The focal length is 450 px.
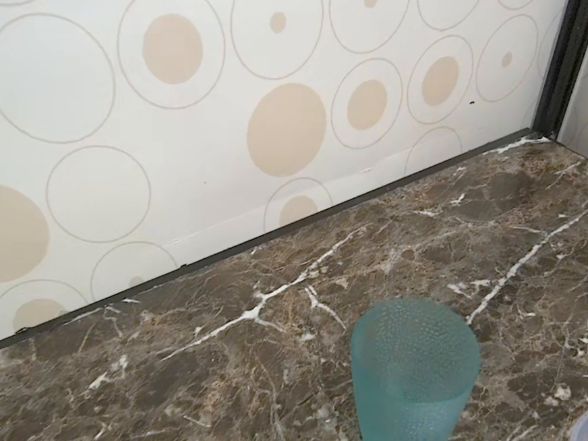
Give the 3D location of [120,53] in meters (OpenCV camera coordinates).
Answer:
(-0.161, -0.140, 0.442)

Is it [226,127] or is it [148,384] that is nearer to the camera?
[148,384]

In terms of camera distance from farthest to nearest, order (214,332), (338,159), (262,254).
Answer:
(338,159) > (262,254) > (214,332)

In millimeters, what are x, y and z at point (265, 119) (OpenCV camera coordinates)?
(-34, -104, 543)

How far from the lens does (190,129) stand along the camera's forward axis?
19.94 inches

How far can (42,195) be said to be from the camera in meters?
0.462

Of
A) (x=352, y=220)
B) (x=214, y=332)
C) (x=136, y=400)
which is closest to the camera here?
(x=136, y=400)

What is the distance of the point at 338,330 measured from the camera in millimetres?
442

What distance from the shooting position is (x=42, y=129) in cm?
43.7

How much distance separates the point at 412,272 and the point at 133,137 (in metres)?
0.323

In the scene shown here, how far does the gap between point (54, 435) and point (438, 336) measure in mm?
336

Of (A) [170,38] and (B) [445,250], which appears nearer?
(A) [170,38]

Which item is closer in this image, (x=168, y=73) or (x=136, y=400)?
(x=136, y=400)

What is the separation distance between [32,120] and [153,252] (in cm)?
18.4

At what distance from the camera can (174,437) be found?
367mm

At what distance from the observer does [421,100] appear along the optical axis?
63.3 centimetres

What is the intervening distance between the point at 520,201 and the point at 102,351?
1.684 ft

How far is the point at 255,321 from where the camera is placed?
459mm

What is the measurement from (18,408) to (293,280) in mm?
294

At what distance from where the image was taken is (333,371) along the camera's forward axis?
0.405 meters

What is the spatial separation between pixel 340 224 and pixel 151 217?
0.748 ft

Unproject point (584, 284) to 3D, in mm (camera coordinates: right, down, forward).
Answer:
(295, 63, 461)

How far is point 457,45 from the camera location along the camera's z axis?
61.8 cm
